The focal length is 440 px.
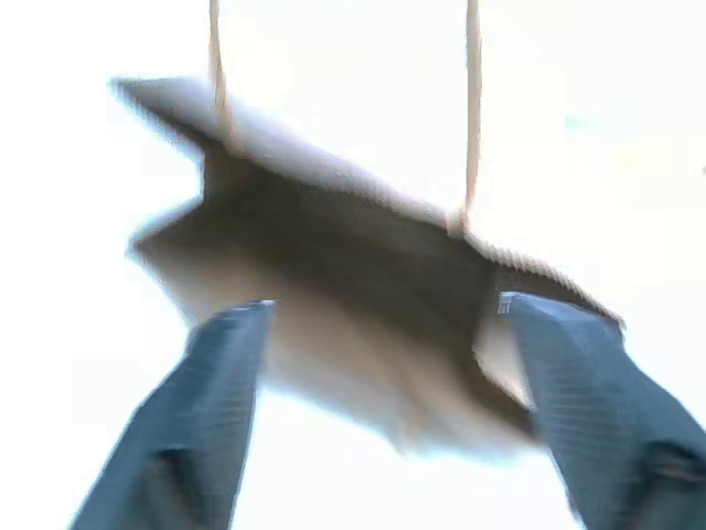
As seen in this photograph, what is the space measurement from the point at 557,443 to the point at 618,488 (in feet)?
0.045

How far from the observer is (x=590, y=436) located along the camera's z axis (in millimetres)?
68

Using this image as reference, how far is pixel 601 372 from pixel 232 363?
0.059m

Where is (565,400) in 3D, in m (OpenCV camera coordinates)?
(0.037, 0.023, 0.074)

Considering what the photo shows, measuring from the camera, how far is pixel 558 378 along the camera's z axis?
0.252ft

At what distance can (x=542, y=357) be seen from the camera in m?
0.083

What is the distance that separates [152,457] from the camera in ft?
0.190

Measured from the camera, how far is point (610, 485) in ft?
0.209

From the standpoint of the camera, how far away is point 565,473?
0.073 meters

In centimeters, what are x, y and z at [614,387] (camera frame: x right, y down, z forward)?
(4.0, 1.8, 6.4)

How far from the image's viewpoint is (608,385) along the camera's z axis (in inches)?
2.54

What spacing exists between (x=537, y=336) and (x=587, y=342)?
14mm

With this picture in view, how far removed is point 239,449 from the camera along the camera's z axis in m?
0.075

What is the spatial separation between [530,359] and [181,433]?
0.067 m

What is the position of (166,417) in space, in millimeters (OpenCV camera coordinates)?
(-26, 22, 63)

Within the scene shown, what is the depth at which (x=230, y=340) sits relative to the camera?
3.04 inches
